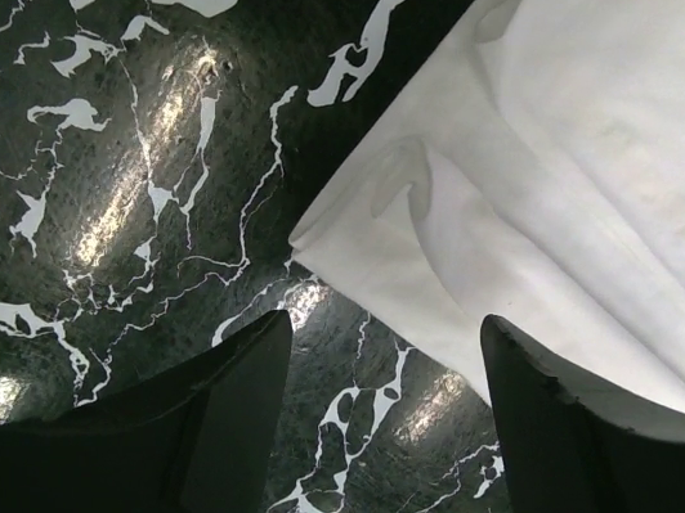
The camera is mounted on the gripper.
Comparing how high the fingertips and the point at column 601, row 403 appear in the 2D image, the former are higher.
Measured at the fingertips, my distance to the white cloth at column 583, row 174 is 10 centimeters.
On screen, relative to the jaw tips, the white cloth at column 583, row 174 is higher.
